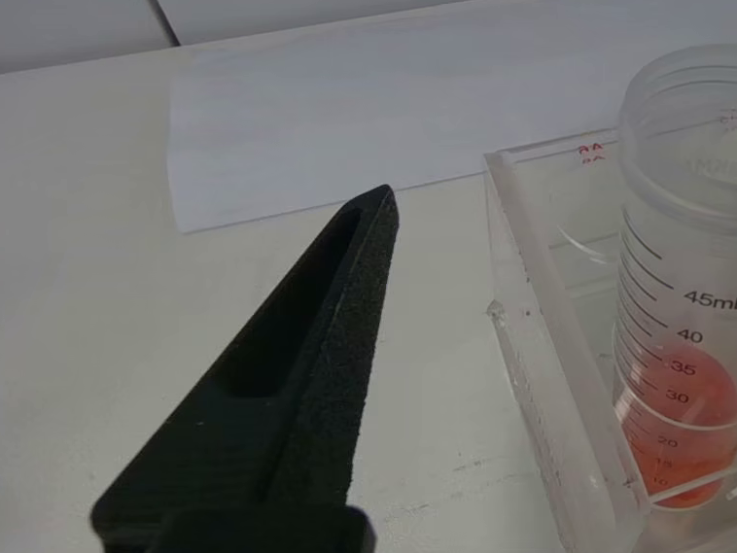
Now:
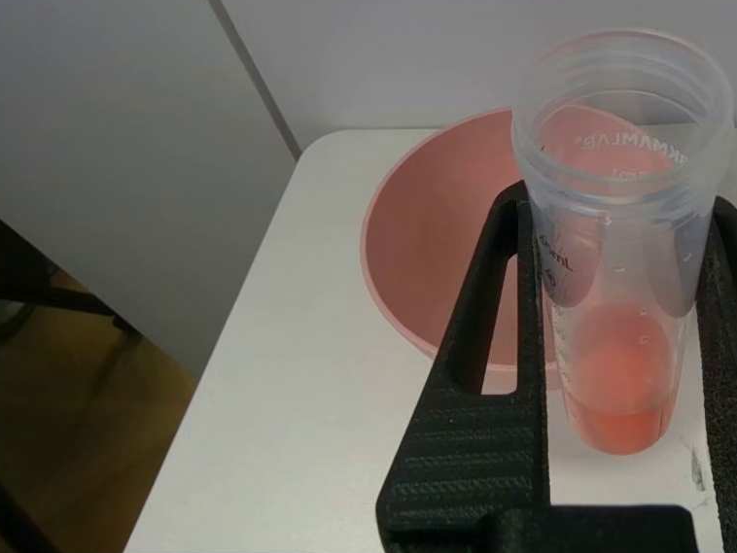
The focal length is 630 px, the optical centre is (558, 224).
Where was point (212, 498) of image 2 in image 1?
out of view
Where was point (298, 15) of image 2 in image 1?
out of view
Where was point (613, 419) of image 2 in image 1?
moved
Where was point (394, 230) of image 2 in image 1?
out of view
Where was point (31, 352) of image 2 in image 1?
out of view
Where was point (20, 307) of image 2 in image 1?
out of view
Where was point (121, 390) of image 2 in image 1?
out of view
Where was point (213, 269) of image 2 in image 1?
out of view
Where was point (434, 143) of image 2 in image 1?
out of view
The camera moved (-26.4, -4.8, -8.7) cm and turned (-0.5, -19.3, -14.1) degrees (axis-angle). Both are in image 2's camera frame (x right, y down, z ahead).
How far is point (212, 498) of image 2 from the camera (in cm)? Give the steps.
In image 1: out of view, so can't triangulate
Estimated depth ≈ 29.2 cm
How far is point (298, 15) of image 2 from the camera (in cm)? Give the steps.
In image 1: out of view, so can't triangulate
Estimated depth ≈ 36.0 cm
